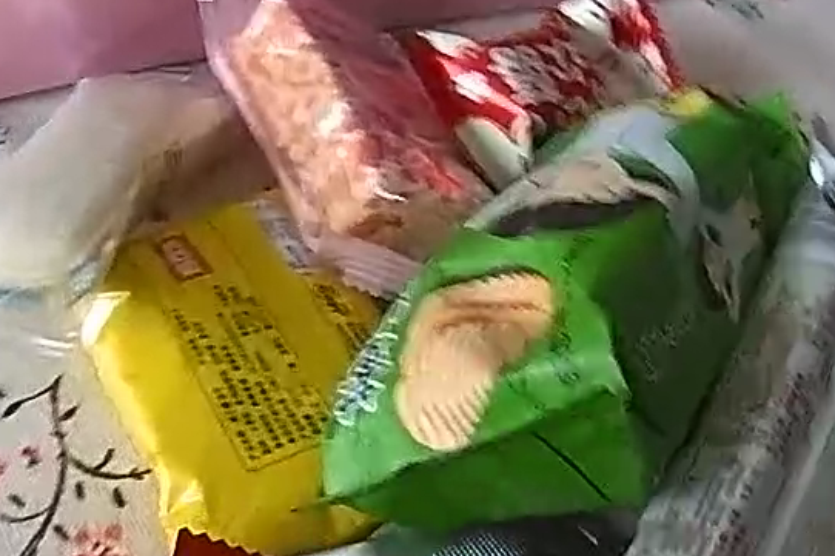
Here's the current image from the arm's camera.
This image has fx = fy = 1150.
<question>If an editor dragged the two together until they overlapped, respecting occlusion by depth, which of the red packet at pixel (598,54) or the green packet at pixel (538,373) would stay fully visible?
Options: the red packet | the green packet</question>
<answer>the green packet</answer>
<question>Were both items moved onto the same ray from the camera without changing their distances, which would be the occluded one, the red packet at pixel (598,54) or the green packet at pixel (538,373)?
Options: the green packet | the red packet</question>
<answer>the red packet</answer>
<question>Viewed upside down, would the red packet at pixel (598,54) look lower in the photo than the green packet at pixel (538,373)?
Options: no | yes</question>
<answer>yes</answer>
